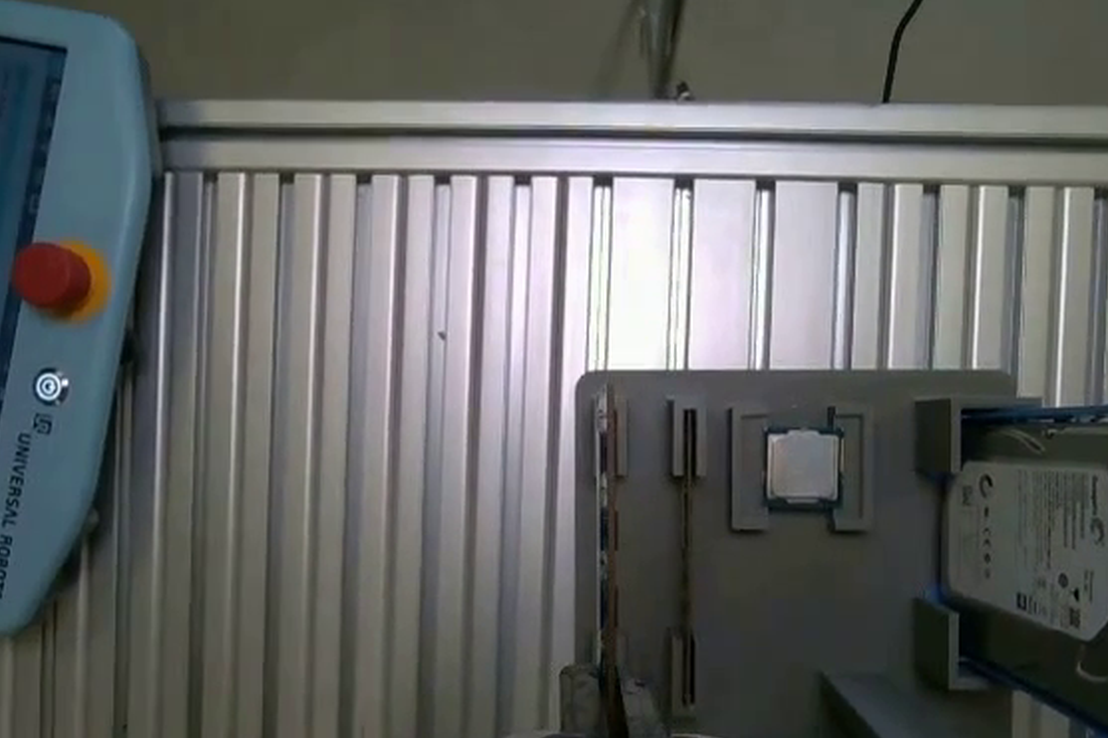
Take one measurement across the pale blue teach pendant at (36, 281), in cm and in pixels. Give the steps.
Real size ≈ 28.2 cm
Edges: (36, 4), (36, 611)
Size in pixels = 611 - 4 = 607 px
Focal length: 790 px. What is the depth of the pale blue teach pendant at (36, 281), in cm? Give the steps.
Distance from the camera = focal length × real size / size in pixels = 790 × 28.2 / 607 = 36.7 cm
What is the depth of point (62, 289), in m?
0.337
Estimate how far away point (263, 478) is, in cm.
39.2
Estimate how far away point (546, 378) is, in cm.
38.3
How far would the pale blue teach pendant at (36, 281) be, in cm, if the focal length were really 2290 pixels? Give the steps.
Distance from the camera = focal length × real size / size in pixels = 2290 × 28.2 / 607 = 106.4 cm
